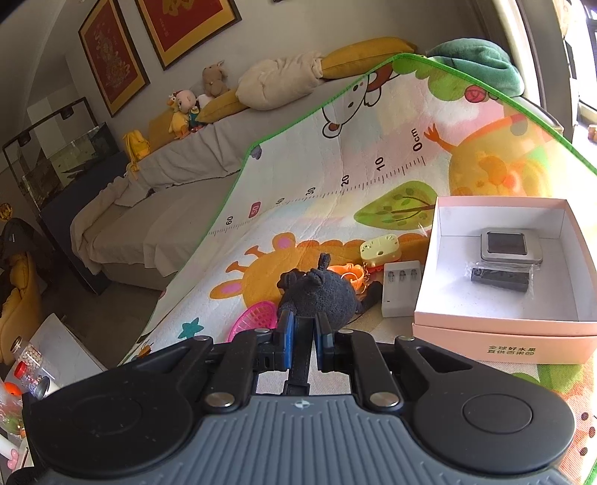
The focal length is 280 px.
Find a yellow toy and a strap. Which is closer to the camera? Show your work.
Yellow toy: at (380, 248), depth ≈ 36.8 cm
Strap: at (300, 358), depth ≈ 11.4 cm
Comparison: 11.4 < 36.8
Closer to the camera: strap
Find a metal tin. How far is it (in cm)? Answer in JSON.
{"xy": [507, 244], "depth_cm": 29.0}
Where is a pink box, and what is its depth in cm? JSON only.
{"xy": [503, 328], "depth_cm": 18.0}
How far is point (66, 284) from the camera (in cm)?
232.8
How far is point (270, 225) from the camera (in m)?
0.583
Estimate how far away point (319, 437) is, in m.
0.045
